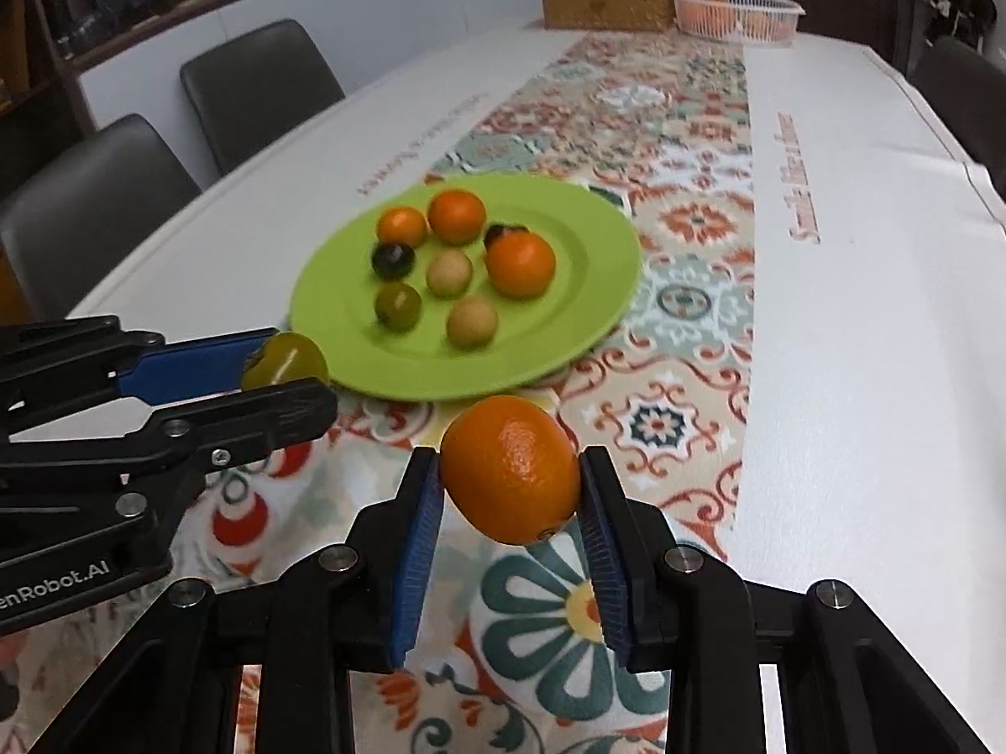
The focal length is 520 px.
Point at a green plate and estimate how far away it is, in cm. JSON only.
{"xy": [596, 245], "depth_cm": 31.5}
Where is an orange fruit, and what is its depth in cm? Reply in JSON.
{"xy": [508, 461], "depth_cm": 10.3}
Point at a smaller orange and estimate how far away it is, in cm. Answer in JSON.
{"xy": [522, 264], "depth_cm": 28.6}
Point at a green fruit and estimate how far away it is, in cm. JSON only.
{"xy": [284, 358], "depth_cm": 14.0}
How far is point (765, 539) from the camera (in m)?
0.180
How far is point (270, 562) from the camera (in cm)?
19.9
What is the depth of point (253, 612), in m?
0.064
